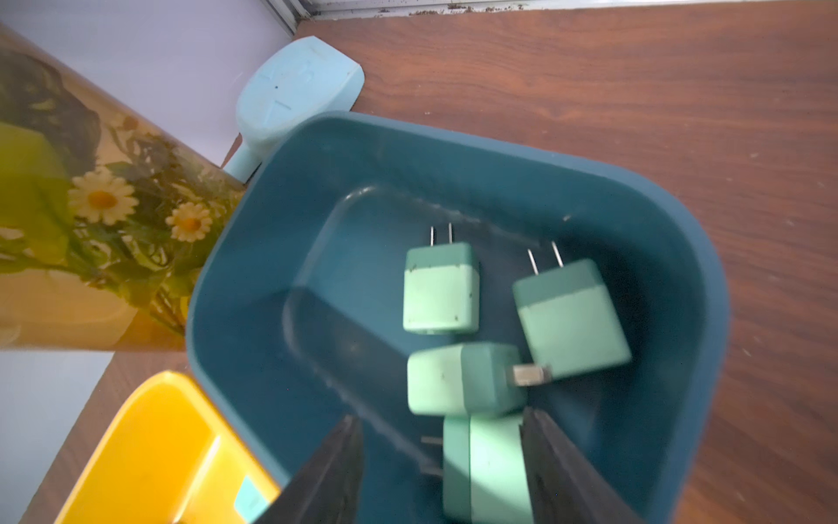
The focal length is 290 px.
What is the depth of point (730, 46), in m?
0.19
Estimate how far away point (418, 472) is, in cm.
16.5
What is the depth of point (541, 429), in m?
0.08
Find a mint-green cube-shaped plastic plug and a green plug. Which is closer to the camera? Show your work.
Mint-green cube-shaped plastic plug: at (464, 379), depth ~ 13.2 cm
Green plug: at (440, 268), depth ~ 17.7 cm
Depths: 13.2 < 17.7
Answer: mint-green cube-shaped plastic plug
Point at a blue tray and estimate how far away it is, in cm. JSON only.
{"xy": [301, 346], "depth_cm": 22.7}
